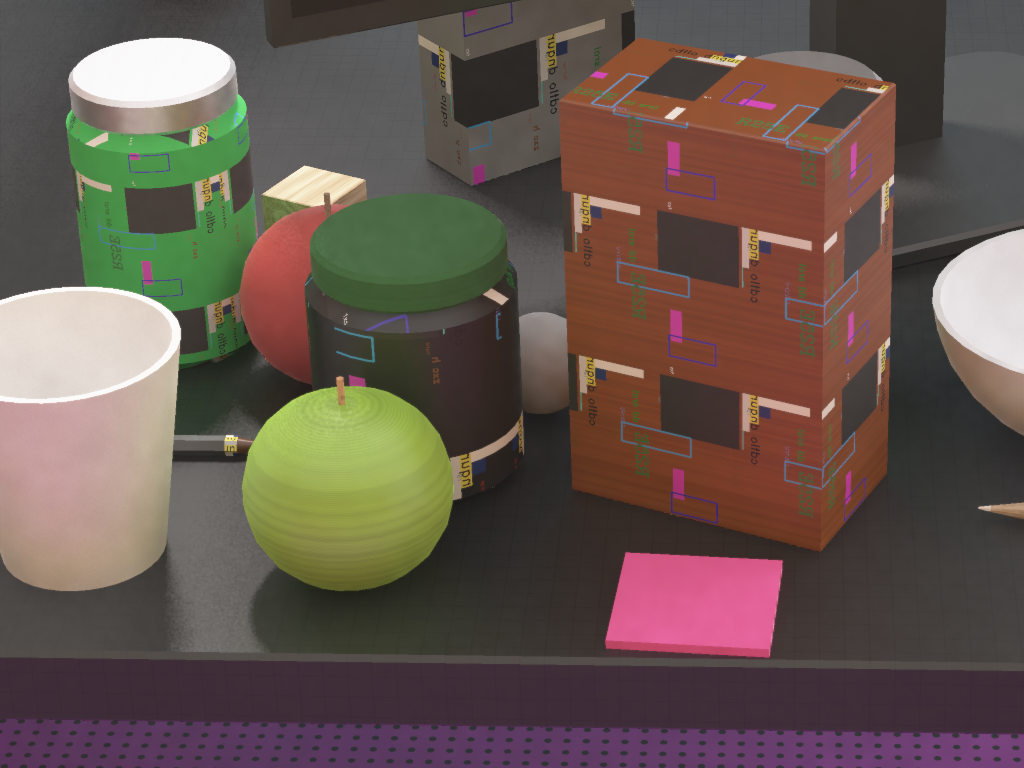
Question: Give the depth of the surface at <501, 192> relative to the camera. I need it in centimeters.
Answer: 139.8

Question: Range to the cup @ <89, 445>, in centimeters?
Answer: 108.5

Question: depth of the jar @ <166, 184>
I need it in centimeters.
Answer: 121.8

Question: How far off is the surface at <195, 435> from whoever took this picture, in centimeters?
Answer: 120.3

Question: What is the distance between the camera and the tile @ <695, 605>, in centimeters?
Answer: 109.3

